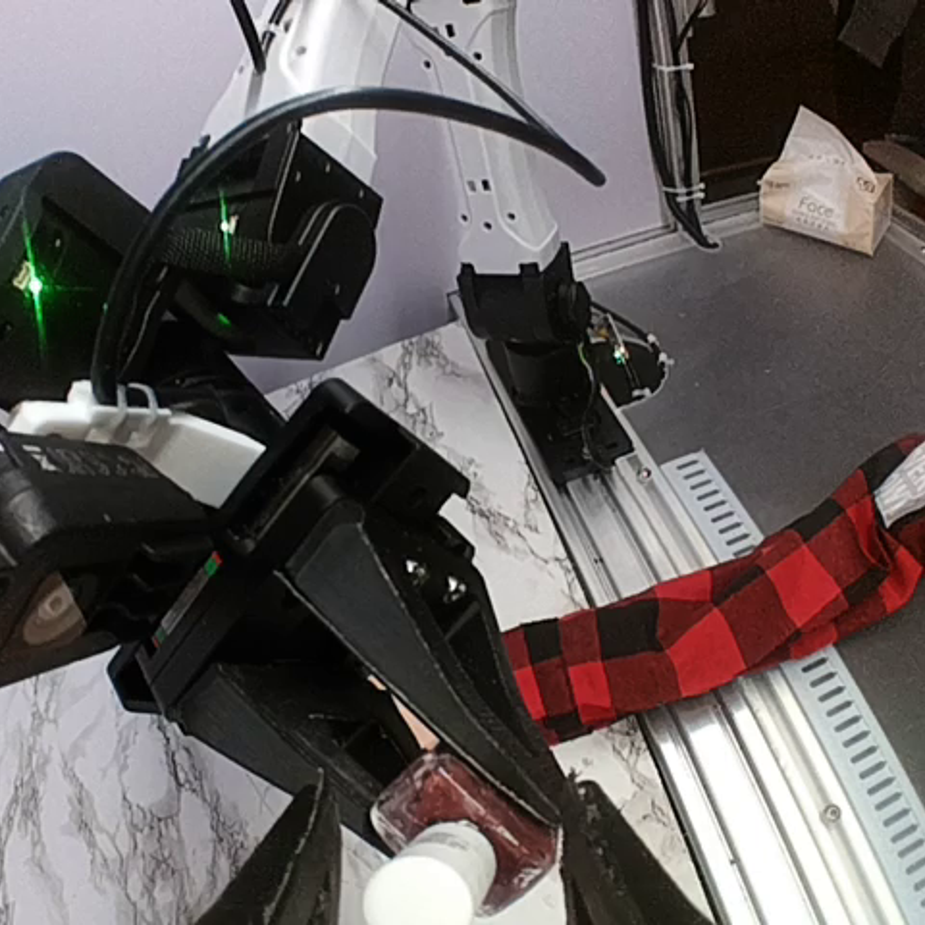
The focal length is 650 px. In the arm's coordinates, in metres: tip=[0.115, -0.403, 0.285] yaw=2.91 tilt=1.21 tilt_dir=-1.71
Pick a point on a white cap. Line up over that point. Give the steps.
White cap: at (438, 881)
Where the gripper would land: (464, 827)
Offset right in the image: about 0.001 m
Offset up in the image: about -0.012 m
Image right, in the arm's axes = (cos(yaw), sin(yaw)) = (cos(2.91), sin(2.91)) = (-0.973, 0.230)
Image up, in the arm's axes = (-sin(yaw), cos(yaw)) = (-0.230, -0.973)
Move = offset right * image right + offset up * image up = 0.001 * (-0.973, 0.230) + (-0.012) * (-0.230, -0.973) = (0.002, 0.012) m
Goal = tip + move = (0.115, -0.403) + (0.002, 0.012) = (0.117, -0.391) m
Distance to move = sqrt(0.002^2 + 0.012^2) = 0.012 m
Already lined up (within 0.02 m)? 0.012 < 0.02, so yes
